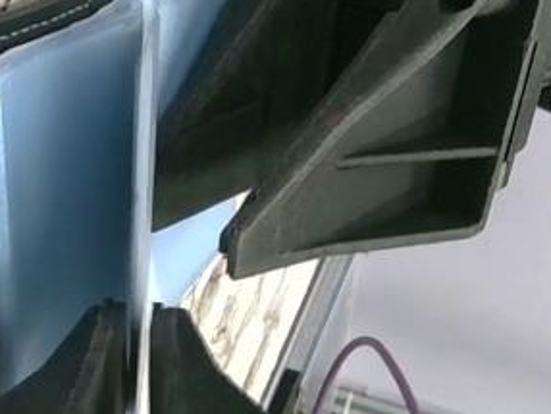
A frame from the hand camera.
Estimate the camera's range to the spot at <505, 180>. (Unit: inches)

8.8 in

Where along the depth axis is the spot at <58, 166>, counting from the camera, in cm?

14.3 cm

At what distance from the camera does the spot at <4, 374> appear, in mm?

141 mm

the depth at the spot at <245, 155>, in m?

0.216 m

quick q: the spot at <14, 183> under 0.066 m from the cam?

No

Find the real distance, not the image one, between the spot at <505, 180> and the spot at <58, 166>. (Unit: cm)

13.3 cm

